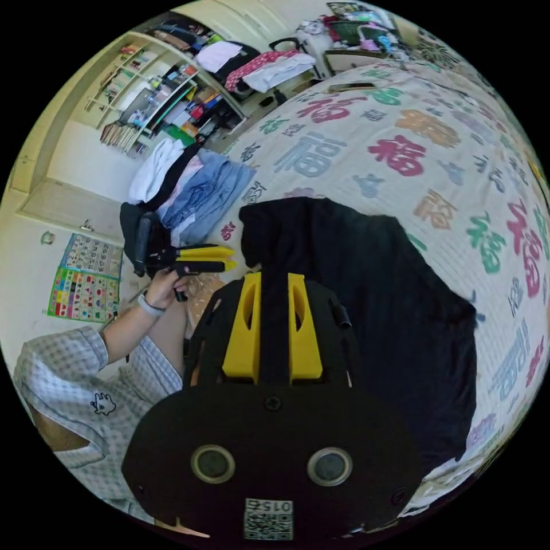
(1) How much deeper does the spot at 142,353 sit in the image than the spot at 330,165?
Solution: 4.5 cm.
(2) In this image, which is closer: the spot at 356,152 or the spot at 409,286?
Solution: The spot at 409,286.
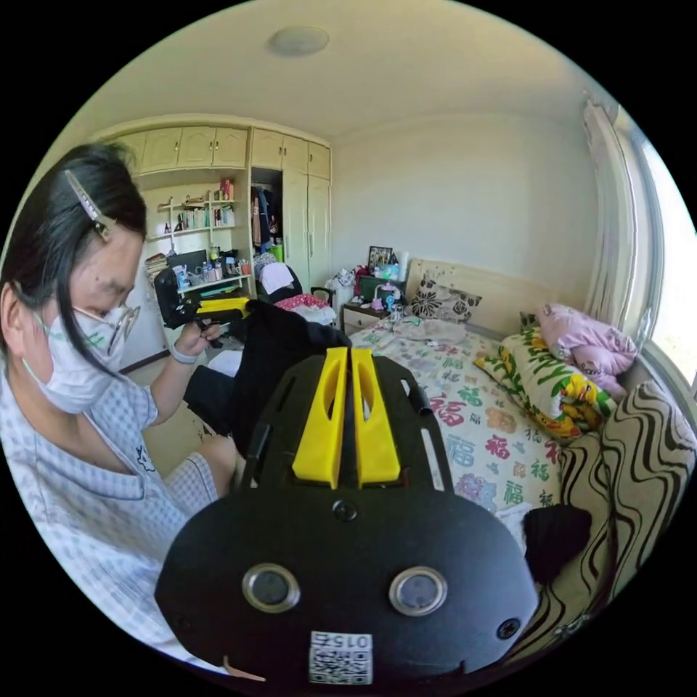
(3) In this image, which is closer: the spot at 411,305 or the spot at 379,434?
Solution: The spot at 379,434.
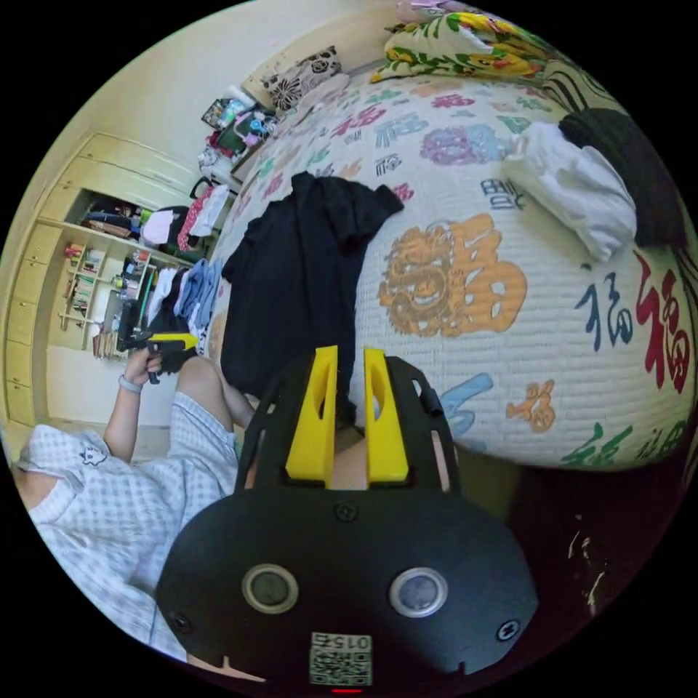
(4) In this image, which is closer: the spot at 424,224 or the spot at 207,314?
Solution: The spot at 424,224.
